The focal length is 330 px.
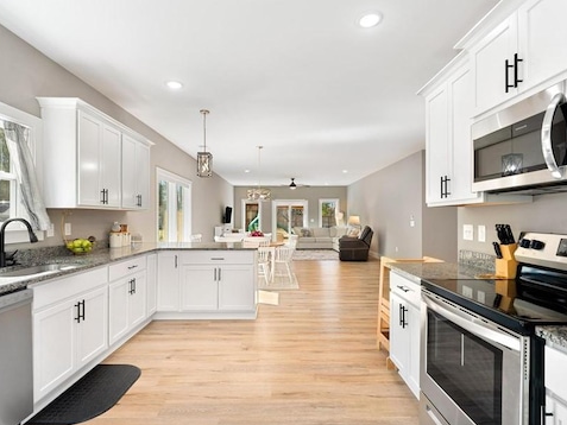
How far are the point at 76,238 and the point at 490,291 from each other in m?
3.62

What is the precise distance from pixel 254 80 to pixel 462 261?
2.58 meters

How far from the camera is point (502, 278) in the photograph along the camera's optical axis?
1948 mm

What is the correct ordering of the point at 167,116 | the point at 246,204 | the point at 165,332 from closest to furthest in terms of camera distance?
1. the point at 165,332
2. the point at 167,116
3. the point at 246,204

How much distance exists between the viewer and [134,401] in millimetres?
2204

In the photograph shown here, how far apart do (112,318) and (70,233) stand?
40.0 inches

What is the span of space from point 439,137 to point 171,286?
329 cm

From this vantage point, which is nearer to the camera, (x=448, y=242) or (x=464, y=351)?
(x=464, y=351)

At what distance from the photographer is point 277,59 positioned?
2977 mm

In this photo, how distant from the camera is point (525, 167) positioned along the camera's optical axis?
1.63m

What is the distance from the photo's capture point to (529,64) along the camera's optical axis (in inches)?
64.2

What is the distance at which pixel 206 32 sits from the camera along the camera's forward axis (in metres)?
2.54

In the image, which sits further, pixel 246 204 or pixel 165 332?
pixel 246 204

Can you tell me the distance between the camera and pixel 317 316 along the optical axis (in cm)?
415

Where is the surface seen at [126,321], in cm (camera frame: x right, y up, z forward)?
(-154, -107, 319)

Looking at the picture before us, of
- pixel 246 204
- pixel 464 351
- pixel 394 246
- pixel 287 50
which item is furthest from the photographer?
pixel 246 204

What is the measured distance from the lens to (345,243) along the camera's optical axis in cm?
942

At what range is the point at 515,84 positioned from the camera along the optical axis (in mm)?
1709

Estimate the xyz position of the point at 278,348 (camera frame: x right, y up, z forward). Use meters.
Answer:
(-0.05, -1.32, 3.12)

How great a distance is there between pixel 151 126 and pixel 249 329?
3.45 metres

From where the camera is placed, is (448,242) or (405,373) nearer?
(405,373)

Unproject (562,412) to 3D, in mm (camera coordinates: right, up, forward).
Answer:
(857, -616, 985)

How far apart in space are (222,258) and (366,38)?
9.03ft
